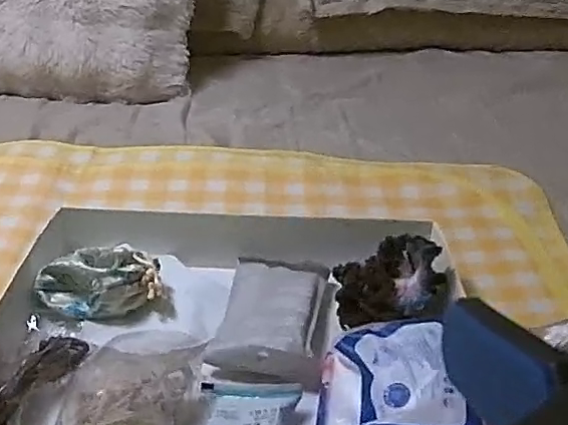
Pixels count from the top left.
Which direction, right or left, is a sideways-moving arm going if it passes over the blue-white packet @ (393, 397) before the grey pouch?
left
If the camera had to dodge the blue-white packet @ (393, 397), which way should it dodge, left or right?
left
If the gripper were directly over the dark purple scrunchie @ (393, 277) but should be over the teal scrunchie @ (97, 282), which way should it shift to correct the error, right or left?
left
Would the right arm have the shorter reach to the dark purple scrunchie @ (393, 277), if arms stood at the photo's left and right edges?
yes
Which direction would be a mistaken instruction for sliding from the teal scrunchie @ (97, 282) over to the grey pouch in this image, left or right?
left
